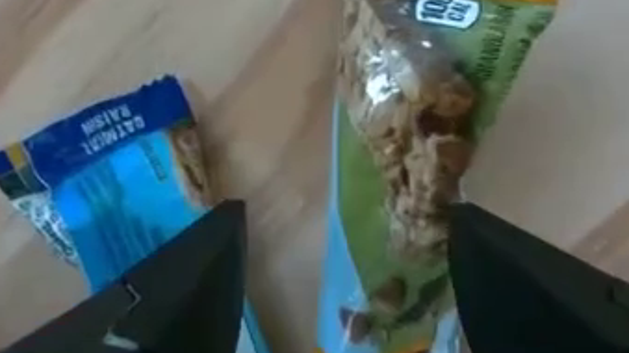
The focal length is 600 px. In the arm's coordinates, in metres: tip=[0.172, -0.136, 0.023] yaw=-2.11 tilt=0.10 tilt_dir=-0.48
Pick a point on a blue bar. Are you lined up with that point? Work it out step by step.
Blue bar: at (112, 184)
Spot straight below the gripper: (345, 214)
Offset right in the image ≈ -0.046 m
Offset up in the image ≈ 0.004 m
Image right, in the arm's axes = (cos(yaw), sin(yaw)) = (cos(-2.11), sin(-2.11)) = (-0.513, -0.858)
Image up, in the arm's axes = (-sin(yaw), cos(yaw)) = (0.858, -0.513)
Move = offset right × image right + offset up × image up = -0.046 × (-0.513, -0.858) + 0.004 × (0.858, -0.513) = (0.027, 0.037) m
Target = tip + move = (0.172, -0.136) + (0.027, 0.037) = (0.199, -0.099) m
Distance to move = √(0.027² + 0.037²) = 0.046 m
Lined up (within 0.02 m)? 0.046 ≥ 0.02, so no
